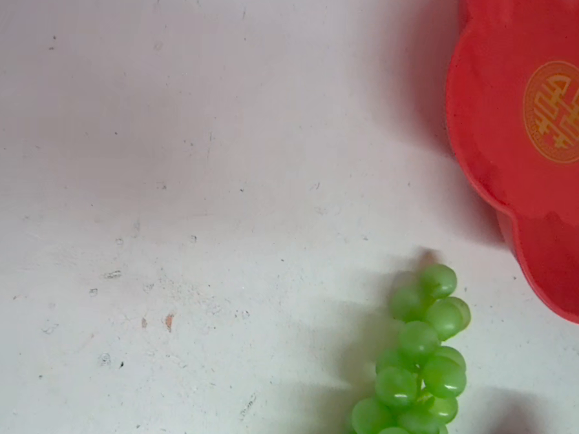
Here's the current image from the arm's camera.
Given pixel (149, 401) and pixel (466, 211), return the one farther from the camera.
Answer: pixel (466, 211)
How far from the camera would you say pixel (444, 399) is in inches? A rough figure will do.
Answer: 8
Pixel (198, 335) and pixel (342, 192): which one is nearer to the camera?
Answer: pixel (198, 335)
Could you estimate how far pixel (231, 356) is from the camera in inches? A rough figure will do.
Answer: 8
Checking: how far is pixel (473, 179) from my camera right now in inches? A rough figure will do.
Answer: 9
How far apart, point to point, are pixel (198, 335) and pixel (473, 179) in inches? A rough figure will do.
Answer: 6
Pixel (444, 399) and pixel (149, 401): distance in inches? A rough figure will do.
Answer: 6
